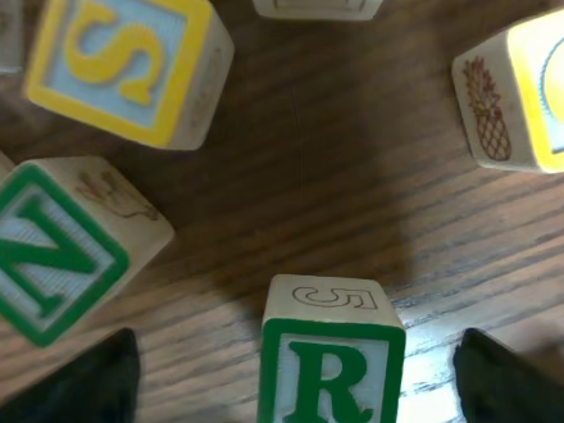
Prompt: Range to point [95, 0]? Tell me briefly.
Response: 78 mm, roughly.

Prompt: So how far away from us is point [415, 309] in this picture? Tell me briefly.
Response: Roughly 115 mm.

Prompt: What distance separates point [463, 248] from point [327, 212]? Tell me briefly.
Response: Roughly 39 mm in a straight line.

Prompt: Depth of point [463, 248] from the viewer? Answer in a sentence.
Response: That's 112 mm.

Prompt: How much distance separates the camera from point [182, 241]? Answer in a sentence.
Response: It's about 115 mm away.

Prompt: In this picture, how far from the camera is point [181, 58]? Tell me briefly.
Response: Approximately 79 mm.

Prompt: What depth would a depth sensor at the camera report for point [327, 212]? Answer in a sentence.
Response: Its depth is about 112 mm.

Prompt: Tell me if point [359, 159] is nearer to the camera than 200 mm.
Response: Yes

